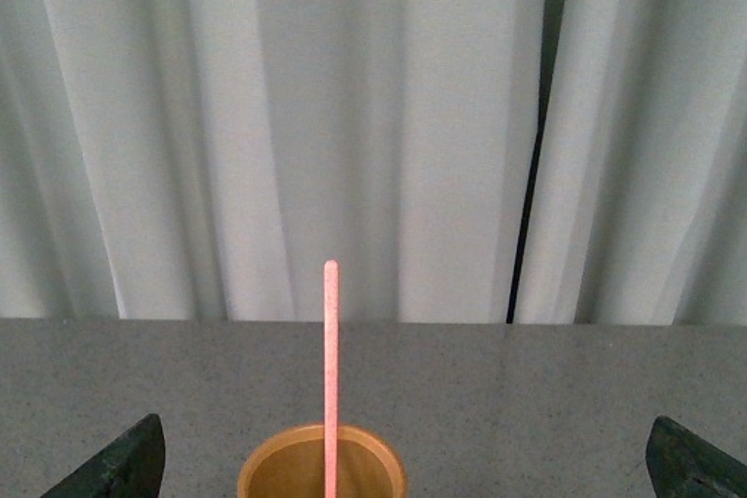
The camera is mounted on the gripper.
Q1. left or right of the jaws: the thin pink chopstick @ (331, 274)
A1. Going by the photo, left.

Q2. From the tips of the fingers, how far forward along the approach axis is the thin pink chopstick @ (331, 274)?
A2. Approx. 0.188 m.

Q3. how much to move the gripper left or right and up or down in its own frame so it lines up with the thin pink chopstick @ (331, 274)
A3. It's 0.016 m left and 0.068 m down in the gripper's frame.

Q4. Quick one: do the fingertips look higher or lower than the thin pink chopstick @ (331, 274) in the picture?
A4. In the picture, the fingertips appear lower than the thin pink chopstick @ (331, 274).

